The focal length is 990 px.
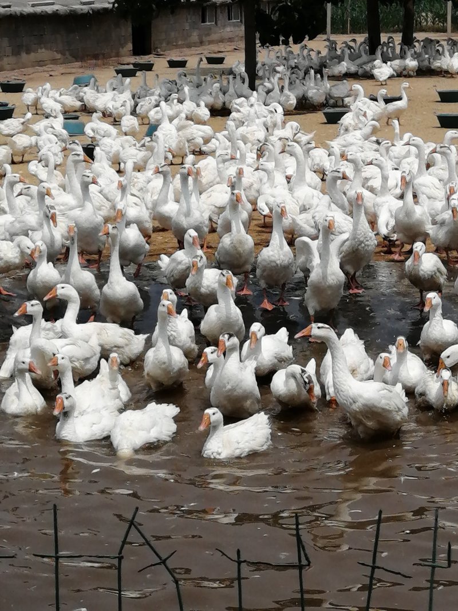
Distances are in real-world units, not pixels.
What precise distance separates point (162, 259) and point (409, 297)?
2.67 m

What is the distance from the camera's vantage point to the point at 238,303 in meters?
10.5

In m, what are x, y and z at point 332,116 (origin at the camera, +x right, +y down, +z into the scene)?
(2.17, -3.94, 20.72)

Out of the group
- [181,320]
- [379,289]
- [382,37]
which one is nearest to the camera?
[181,320]

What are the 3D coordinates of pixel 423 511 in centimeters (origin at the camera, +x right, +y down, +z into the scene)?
(121, 128, 621)

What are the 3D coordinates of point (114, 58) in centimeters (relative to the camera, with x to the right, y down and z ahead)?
(-405, -875, 3522)

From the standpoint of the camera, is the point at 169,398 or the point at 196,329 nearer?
the point at 169,398

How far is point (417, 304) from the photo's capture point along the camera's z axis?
33.7 feet

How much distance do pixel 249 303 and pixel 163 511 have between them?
14.4ft

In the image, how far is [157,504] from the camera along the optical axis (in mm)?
6414

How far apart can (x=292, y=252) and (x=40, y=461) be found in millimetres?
5483

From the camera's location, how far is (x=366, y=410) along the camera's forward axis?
7.20 metres

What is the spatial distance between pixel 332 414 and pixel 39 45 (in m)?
26.9

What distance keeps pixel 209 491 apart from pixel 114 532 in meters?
0.76

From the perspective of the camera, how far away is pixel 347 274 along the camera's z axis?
10.7 meters

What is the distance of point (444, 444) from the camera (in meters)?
7.15

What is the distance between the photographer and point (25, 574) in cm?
567

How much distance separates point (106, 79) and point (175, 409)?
916 inches

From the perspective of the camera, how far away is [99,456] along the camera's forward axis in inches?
283

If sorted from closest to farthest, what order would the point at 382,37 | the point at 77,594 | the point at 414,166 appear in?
the point at 77,594 < the point at 414,166 < the point at 382,37

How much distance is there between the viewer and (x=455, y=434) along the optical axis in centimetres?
732

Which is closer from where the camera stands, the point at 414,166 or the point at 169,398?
the point at 169,398

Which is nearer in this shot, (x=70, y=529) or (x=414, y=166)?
(x=70, y=529)
